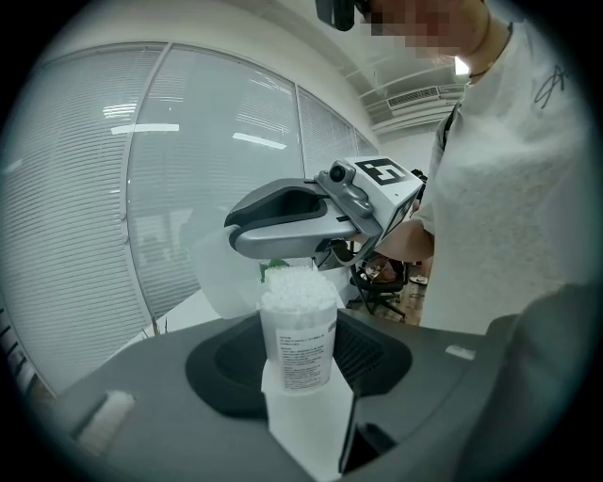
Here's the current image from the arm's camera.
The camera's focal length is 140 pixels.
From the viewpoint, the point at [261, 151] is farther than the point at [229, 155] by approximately 12.0 cm.
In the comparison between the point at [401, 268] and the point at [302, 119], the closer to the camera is the point at [302, 119].
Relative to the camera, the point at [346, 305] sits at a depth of 153.3 cm.
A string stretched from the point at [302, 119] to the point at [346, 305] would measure 192.8 cm.
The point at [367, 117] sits 199.4 cm from the camera.
